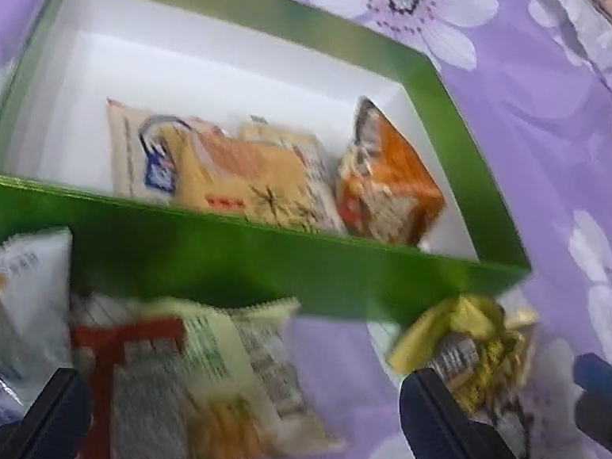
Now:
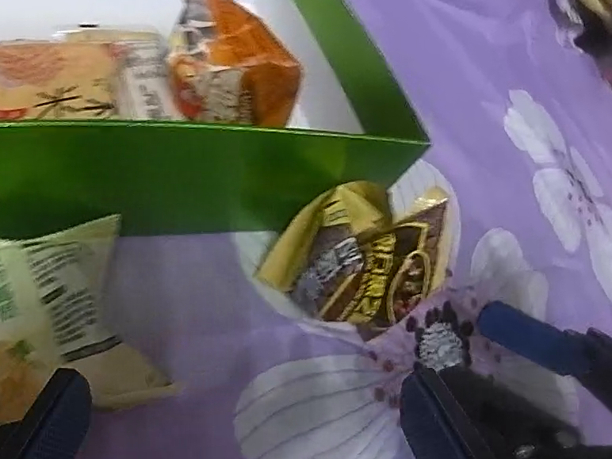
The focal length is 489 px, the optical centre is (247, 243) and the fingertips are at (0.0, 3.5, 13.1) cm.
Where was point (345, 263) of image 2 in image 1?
[467, 362]
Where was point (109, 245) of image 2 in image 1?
[287, 322]
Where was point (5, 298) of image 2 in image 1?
[216, 360]
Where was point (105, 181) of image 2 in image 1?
[295, 273]
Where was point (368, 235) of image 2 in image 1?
[482, 340]
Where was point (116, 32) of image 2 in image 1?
[283, 131]
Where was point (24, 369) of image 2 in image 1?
[242, 423]
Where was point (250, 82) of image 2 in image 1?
[415, 210]
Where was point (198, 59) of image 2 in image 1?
[366, 178]
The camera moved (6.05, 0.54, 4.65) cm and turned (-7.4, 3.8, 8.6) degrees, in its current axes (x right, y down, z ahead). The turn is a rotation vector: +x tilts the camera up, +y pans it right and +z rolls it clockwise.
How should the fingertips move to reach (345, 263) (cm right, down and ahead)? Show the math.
Match in image 1: (467, 362)
Lens distortion: too large to triangulate
Estimated depth ≈ 18.2 cm
Right of the camera = (x - centre x) × depth / focal length = (345 - 247) × 18.2 / 489 = 3.6 cm
Down from the camera = (y - centre y) × depth / focal length = (263 - 243) × 18.2 / 489 = 0.7 cm
Offset = (right, down, depth) - fingertips = (3.6, 0.7, 18.2) - (0.0, 3.5, 13.1) = (3.6, -2.8, 5.1) cm
Would the fingertips close on that exact spot? no
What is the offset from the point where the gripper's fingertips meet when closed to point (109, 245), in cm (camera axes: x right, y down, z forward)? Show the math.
Match in image 1: (287, 322)
Lens distortion: small
Corrected for the turn = (287, 322) rotated by (7.4, -3.8, -8.6) degrees = (261, 254)
Shift in x = 261 - 109 = 152 px
Pixels from centre = 261 - 247 = 14 px
Depth = (focal length × move right - pixels from centre × move ahead) / shift = (489 × 6.05 - 14 × 4.65) / 152 = (2958.45 - 65.1) / 152 = 2893.35 / 152 = 19.0 cm
Right of the camera = (x - centre x) × depth / focal length = (109 - 247) × 19.0 / 489 = -5.4 cm
Down from the camera = (y - centre y) × depth / focal length = (245 - 243) × 19.0 / 489 = 0.1 cm
Offset = (right, down, depth) - fingertips = (-5.4, 0.1, 19.0) - (0.0, 3.5, 13.1) = (-5.4, -3.4, 5.9) cm
Would the fingertips close on that exact spot? no
